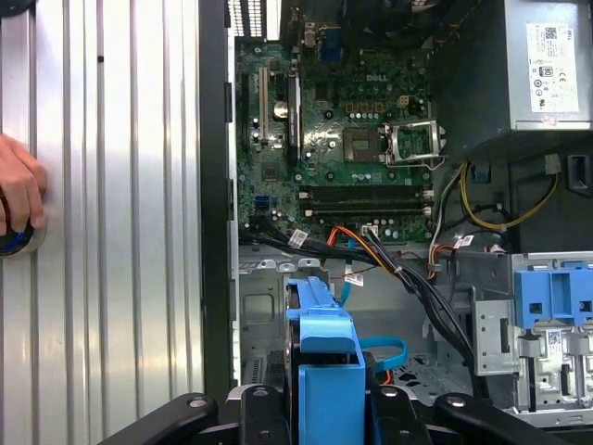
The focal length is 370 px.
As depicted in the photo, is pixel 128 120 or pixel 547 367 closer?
pixel 547 367

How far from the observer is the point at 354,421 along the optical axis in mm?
114

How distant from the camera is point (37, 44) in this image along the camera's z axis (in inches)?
17.50

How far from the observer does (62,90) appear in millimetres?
443

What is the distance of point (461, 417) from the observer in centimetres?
10.5

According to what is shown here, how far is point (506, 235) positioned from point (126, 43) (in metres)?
0.531

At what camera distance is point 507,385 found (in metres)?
0.308

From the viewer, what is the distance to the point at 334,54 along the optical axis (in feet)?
1.439

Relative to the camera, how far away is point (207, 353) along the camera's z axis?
0.270 m

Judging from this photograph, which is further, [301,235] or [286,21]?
[286,21]

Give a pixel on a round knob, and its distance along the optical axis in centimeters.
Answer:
(26, 243), 41.3 centimeters

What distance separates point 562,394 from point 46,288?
53.7cm

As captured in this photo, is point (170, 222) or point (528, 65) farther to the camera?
point (170, 222)

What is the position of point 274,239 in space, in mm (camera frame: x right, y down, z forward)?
(-21, 12, 379)

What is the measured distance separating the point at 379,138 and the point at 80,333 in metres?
0.427

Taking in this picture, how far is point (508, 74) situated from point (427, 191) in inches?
5.93

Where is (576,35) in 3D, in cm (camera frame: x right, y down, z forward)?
(24.5, -16.7, 31.6)

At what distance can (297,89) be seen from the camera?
37.1cm
